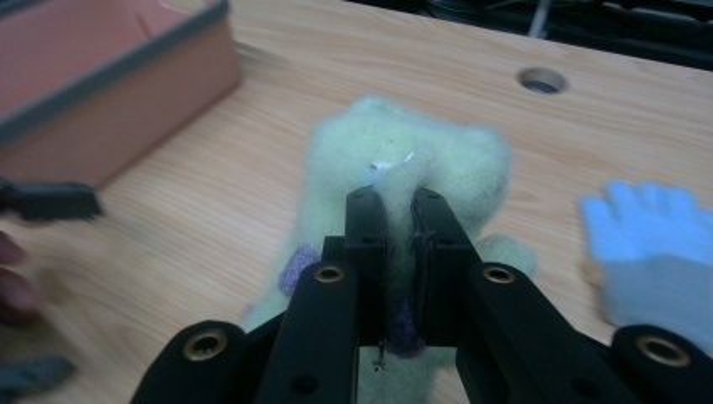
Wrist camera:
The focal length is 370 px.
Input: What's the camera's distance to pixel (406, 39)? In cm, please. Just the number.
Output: 44.4
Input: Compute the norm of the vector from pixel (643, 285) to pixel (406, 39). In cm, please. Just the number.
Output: 35.2
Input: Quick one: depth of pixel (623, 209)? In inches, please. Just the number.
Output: 10.4
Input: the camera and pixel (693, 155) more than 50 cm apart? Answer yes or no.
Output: no
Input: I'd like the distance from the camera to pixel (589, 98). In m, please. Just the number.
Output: 0.359
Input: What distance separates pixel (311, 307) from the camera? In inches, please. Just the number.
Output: 2.5
